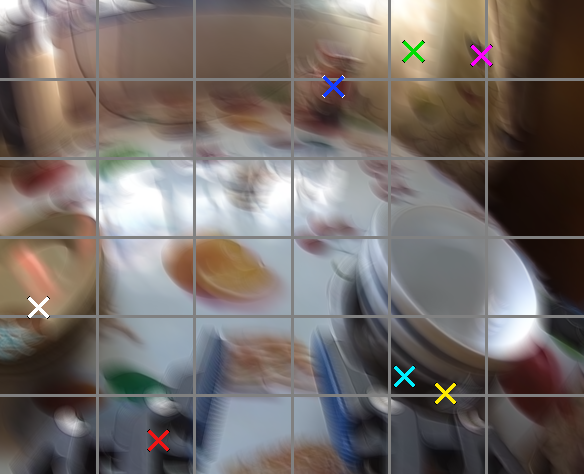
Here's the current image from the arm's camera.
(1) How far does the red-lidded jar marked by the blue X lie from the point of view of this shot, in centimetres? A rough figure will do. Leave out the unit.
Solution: 49
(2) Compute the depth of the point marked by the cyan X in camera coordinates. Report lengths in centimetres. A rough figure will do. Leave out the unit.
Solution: 14
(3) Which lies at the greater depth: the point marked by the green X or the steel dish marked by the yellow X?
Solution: point marked by the green X
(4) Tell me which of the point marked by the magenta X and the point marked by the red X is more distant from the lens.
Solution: point marked by the magenta X
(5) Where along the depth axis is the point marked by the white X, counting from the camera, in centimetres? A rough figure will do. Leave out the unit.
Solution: 15
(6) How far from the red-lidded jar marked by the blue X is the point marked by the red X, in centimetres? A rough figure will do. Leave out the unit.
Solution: 54
